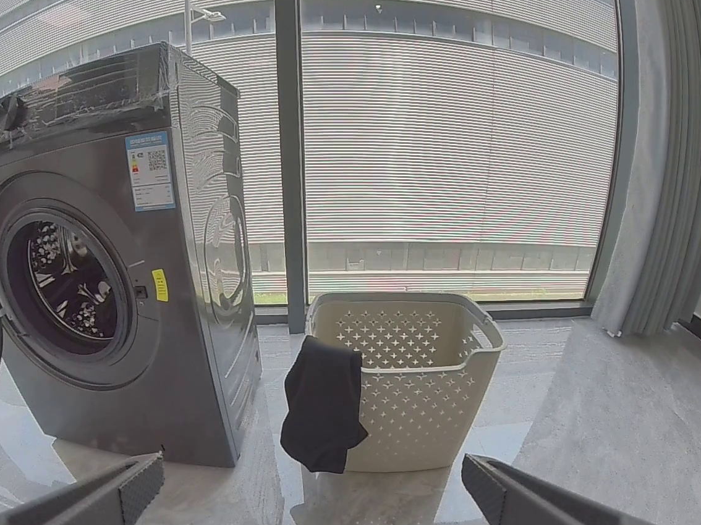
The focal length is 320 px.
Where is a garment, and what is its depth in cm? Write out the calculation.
Position in the image: (321, 405)
Edge pixels: (287, 402), (360, 407)
Apparent size = sqrt((360 - 287)**2 + (407 - 402)**2) = 73 px
True size ~ 13.1 cm
Depth = focal length * true size / apparent size = 320 * 13.1 / 73 = 57.4 cm
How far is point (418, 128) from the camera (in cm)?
105.5
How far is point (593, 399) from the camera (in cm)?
80.6
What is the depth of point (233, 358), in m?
0.70
